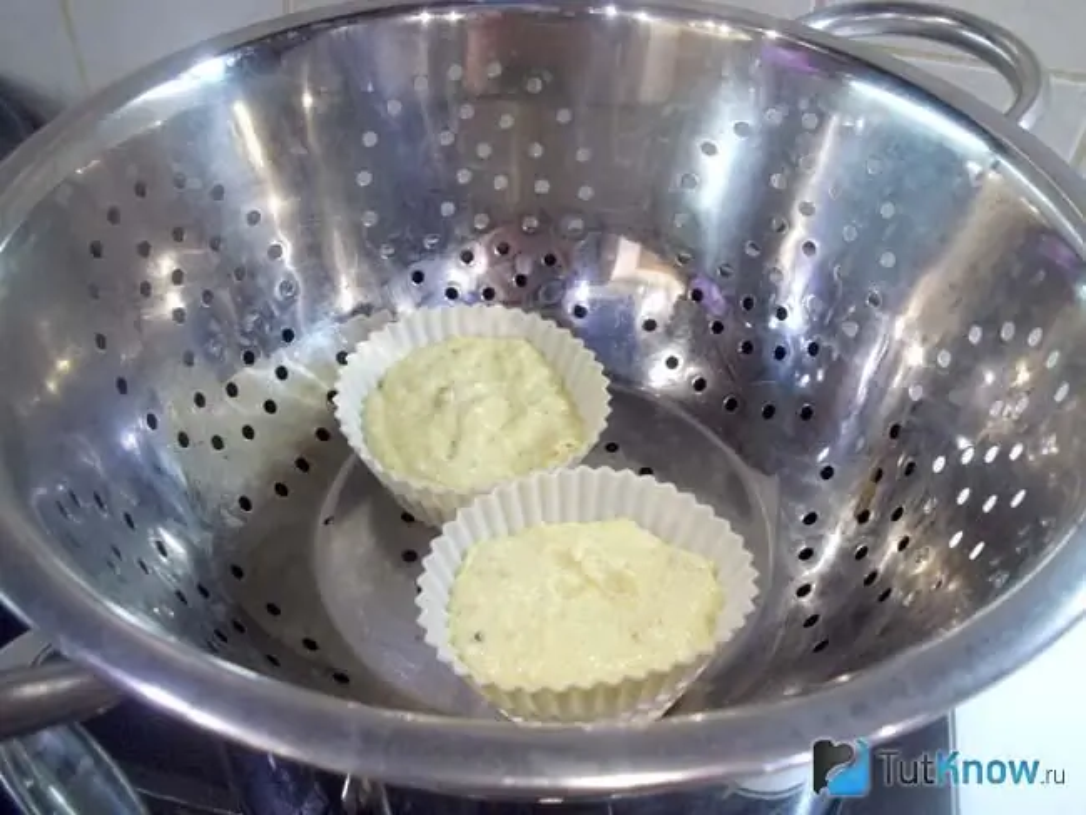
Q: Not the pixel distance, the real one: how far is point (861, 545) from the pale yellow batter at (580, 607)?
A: They're about 6.8 cm apart.
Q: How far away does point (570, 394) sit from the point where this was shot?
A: About 45.5 cm.
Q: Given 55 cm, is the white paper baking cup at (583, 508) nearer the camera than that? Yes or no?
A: Yes.
